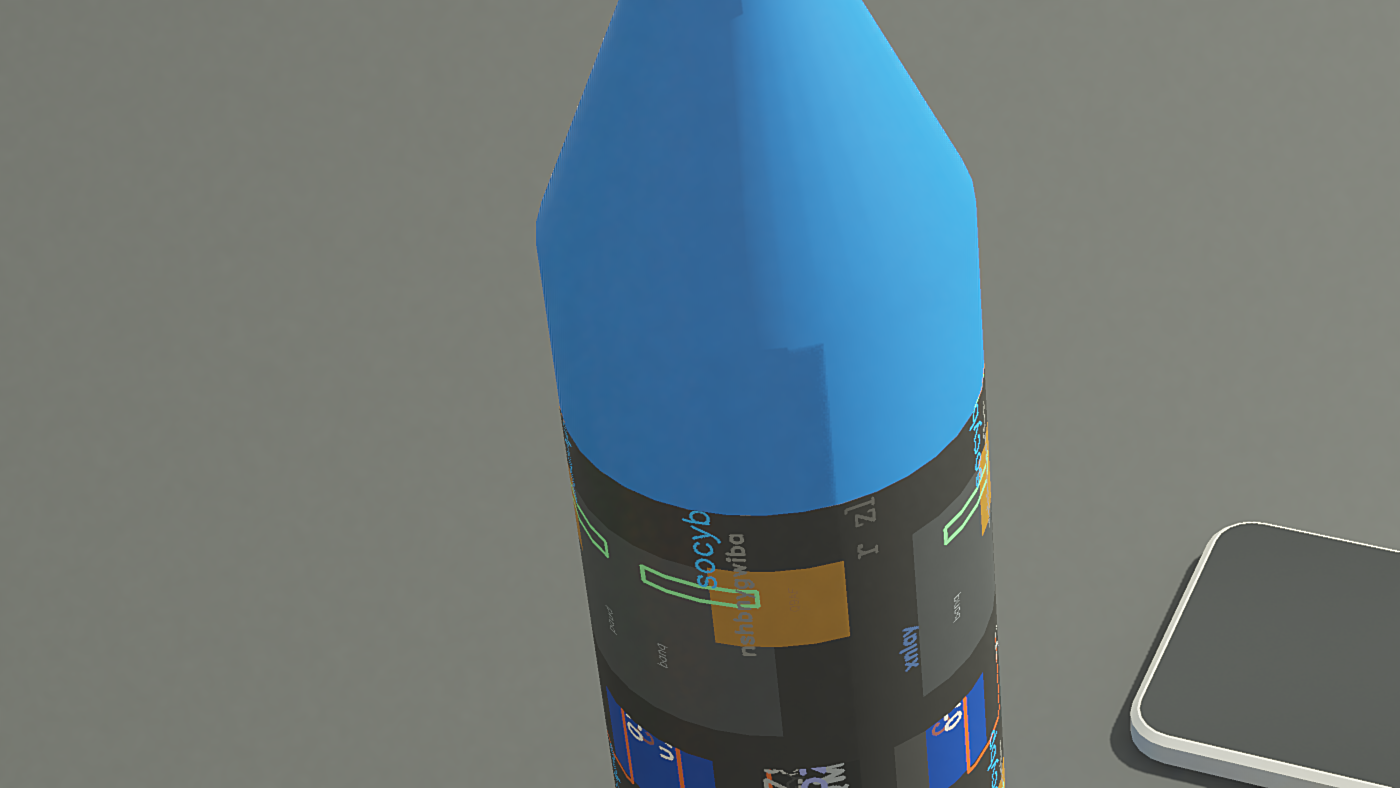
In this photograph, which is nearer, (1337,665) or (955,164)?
(955,164)

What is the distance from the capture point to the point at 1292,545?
2.617ft

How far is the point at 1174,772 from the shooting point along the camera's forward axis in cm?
75.8

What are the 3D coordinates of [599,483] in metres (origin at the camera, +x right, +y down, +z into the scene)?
(-0.018, 0.016, 0.622)

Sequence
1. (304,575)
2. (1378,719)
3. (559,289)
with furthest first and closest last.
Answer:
(304,575) > (1378,719) > (559,289)

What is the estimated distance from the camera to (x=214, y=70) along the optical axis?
3.286 ft

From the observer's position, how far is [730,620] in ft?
2.044

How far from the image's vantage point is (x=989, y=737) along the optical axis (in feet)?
2.206

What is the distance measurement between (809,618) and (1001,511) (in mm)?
213

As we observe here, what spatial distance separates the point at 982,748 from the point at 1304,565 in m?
0.150

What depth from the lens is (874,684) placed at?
0.635 m

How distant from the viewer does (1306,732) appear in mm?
752

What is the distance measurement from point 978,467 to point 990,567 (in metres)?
0.028

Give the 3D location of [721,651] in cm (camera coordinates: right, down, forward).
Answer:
(0.4, 4.5, 62.9)

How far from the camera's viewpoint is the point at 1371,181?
91.4cm

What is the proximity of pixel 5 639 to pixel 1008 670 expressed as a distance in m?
0.232

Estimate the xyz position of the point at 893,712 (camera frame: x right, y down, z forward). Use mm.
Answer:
(35, 57, 641)

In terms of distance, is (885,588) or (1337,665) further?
(1337,665)

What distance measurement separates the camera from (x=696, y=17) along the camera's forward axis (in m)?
0.569

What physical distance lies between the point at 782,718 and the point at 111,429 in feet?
0.972

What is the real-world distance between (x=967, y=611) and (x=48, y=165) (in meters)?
0.411

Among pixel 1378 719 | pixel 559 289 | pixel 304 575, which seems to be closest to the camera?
pixel 559 289

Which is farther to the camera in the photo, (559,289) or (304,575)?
(304,575)
